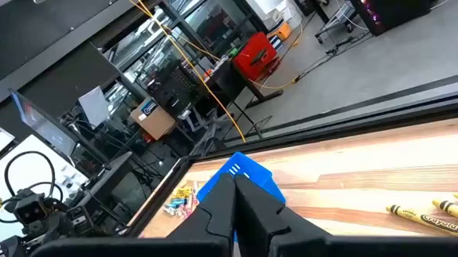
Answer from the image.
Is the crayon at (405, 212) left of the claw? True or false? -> False.
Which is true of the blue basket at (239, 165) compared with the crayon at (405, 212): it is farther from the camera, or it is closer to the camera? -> Farther.
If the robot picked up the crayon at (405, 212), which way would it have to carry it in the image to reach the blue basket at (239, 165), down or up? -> Up.
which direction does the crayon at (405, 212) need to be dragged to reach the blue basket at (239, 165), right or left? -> Left.
